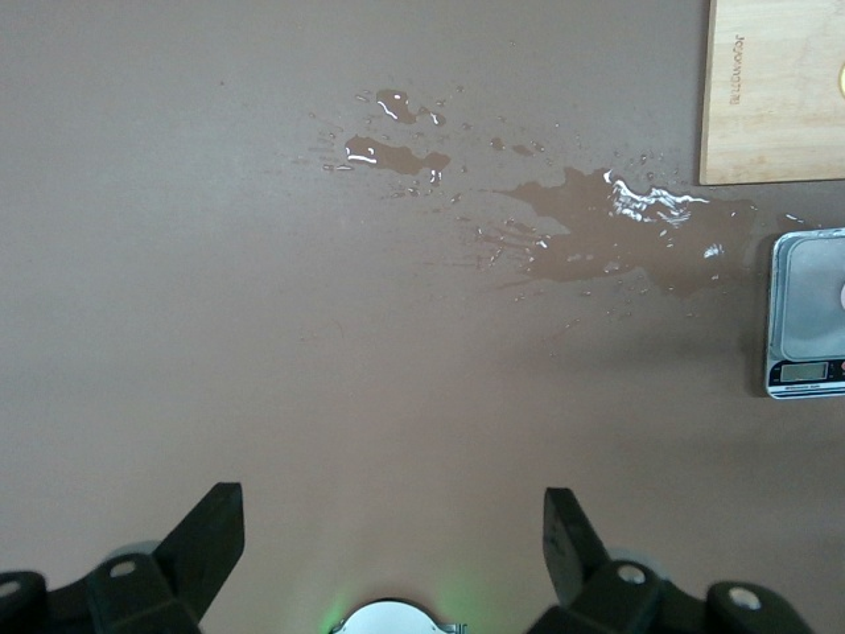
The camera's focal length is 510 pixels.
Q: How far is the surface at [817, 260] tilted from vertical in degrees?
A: 89 degrees.
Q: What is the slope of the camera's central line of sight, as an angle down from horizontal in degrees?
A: 78 degrees.
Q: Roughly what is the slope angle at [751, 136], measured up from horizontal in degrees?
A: 2 degrees.
